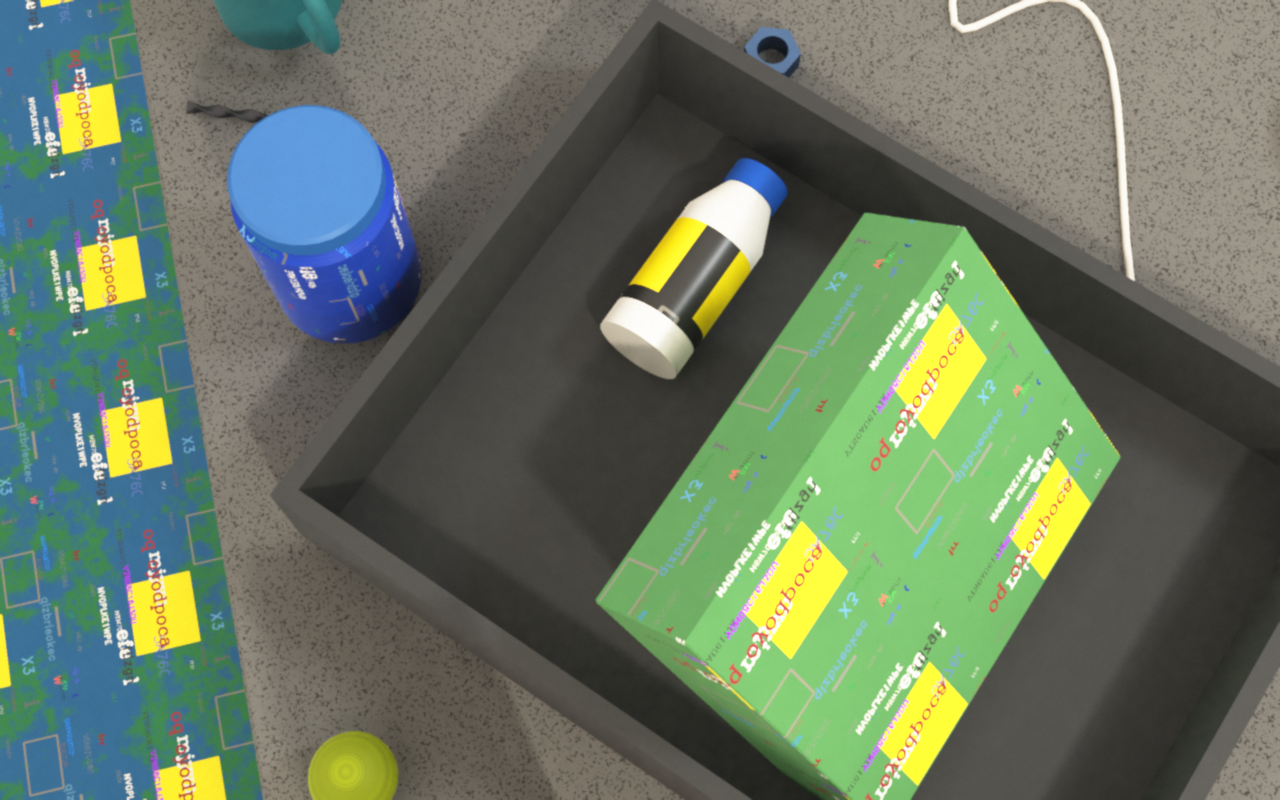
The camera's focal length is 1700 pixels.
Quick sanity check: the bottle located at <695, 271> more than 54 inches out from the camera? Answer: No.
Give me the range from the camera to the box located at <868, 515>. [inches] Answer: ~27.0 inches.
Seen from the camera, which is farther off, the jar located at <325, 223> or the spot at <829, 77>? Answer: The spot at <829, 77>.
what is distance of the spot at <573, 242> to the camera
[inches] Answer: ~33.9 inches.
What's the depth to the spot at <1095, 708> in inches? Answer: ~30.9 inches.
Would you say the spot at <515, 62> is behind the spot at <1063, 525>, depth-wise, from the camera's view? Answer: Yes.
